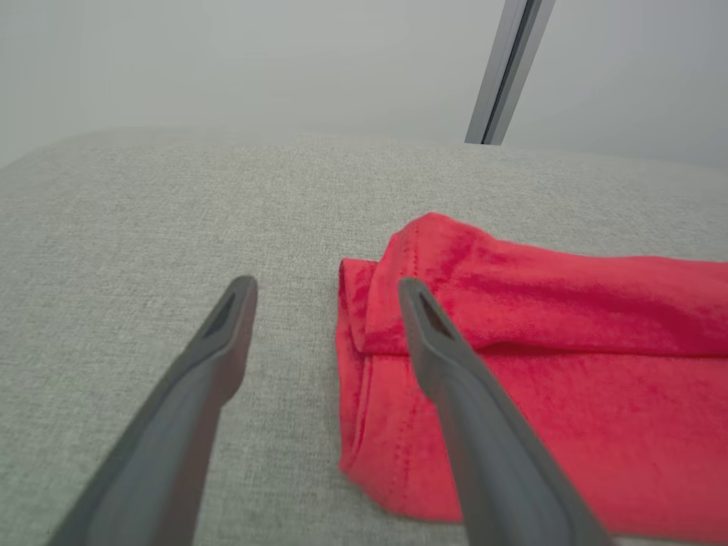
Camera distance of the surface at (136,141)?

0.315 m.

I'd like the distance from the camera to the surface at (356,170).

0.284 m or so.

distance from the surface at (136,141) to the surface at (58,251)?

0.167 m or so.

The surface at (58,251) is less than 0.08 m from camera, true?

No.

closer one? the surface at (57,400) / the surface at (239,75)

Looks like the surface at (57,400).

Estimate the real-world distance between the surface at (412,494) and the surface at (239,75).

About 0.621 m apart.

Which sits closer to the camera, the surface at (412,494) or the surface at (133,379), in this frame?

The surface at (412,494).

